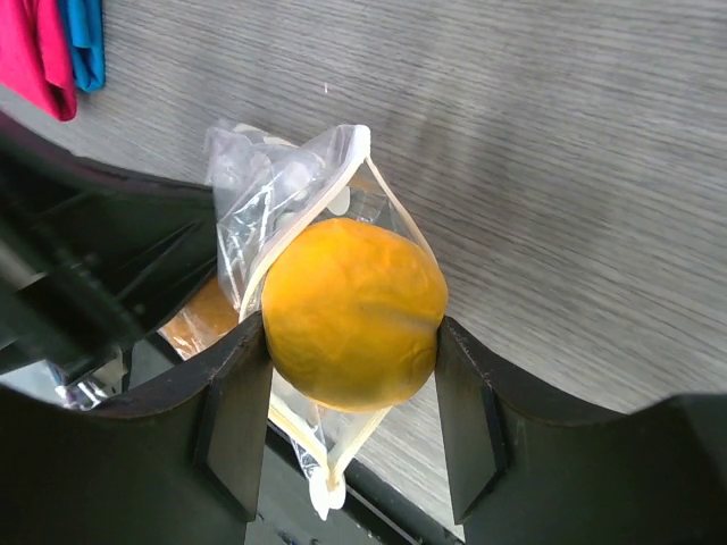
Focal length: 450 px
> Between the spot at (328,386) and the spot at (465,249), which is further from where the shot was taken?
The spot at (465,249).
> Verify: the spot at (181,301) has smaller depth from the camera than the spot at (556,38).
No.
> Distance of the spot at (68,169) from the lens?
144mm.
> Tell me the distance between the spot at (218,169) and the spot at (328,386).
111mm.
